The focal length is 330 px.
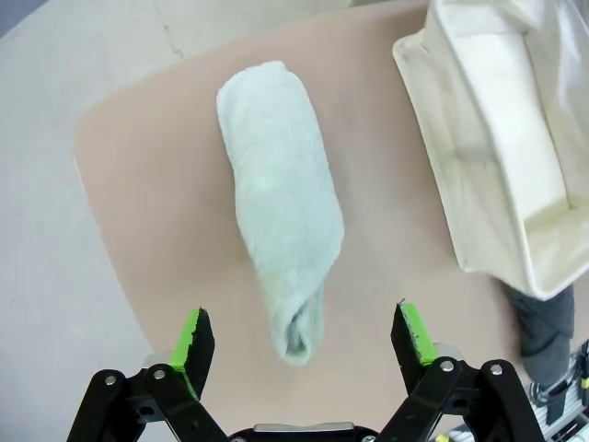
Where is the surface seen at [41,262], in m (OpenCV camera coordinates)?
(-1.108, 0.164, 1.165)

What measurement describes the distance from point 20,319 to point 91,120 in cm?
152.9

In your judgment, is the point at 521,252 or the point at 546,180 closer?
the point at 521,252

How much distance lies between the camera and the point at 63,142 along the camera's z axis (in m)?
1.11

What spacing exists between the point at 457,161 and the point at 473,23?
18.3 cm

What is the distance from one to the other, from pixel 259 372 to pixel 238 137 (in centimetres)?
26.9

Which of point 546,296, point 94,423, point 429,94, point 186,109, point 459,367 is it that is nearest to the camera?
point 94,423

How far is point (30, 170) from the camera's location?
43.85 inches

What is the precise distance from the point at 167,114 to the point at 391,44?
10.06 inches

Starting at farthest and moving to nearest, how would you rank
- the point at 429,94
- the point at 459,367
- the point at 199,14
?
the point at 199,14 → the point at 429,94 → the point at 459,367

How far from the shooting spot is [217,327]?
0.36m

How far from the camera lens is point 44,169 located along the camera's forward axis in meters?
1.12

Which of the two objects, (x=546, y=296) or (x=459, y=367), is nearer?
(x=459, y=367)

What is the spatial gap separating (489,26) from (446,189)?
0.22 m

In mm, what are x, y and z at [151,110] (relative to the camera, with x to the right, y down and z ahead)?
(-153, -123, 321)

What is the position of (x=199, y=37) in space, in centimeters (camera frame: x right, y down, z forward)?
(-36.1, -72.0, 109.9)

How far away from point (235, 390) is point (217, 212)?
8.71 inches

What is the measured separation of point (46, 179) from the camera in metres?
1.12

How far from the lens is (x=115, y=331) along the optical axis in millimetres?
1216

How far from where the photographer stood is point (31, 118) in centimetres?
108.5

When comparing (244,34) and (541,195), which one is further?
(244,34)

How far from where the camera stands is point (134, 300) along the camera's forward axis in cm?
35.1

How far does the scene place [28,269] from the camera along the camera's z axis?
45.89 inches
